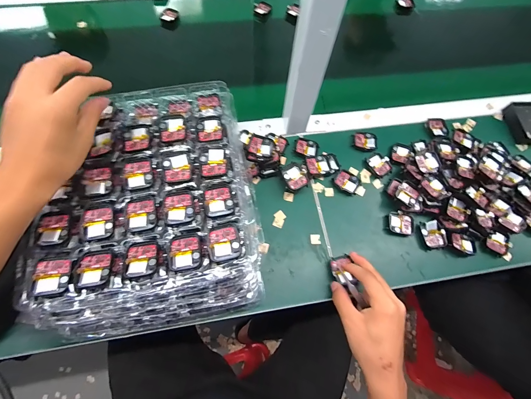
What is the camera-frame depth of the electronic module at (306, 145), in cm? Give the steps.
Edges: (294, 147), (318, 147)
Real size across the line of sight ≈ 4.5 cm
Size in pixels = 318 − 294 = 24 px
Focal length ≈ 260 px
Depth = focal length × real size / size in pixels = 260 × 4.5 / 24 = 48.8 cm
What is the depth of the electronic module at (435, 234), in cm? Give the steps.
Edges: (429, 220), (438, 248)
Real size across the line of sight ≈ 4.9 cm
Size in pixels = √((438 − 429)² + (248 − 220)²) = 29 px
Depth = focal length × real size / size in pixels = 260 × 4.9 / 29 = 43.9 cm
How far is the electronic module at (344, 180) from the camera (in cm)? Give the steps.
Edges: (335, 175), (357, 188)
Real size across the line of sight ≈ 4.6 cm
Size in pixels = √((357 − 335)² + (188 − 175)²) = 26 px
Depth = focal length × real size / size in pixels = 260 × 4.6 / 26 = 46.0 cm
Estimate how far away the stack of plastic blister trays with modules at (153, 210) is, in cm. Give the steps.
Edges: (138, 91), (138, 331)
Real size across the line of sight ≈ 35.2 cm
Size in pixels = 331 − 91 = 240 px
Depth = focal length × real size / size in pixels = 260 × 35.2 / 240 = 38.1 cm
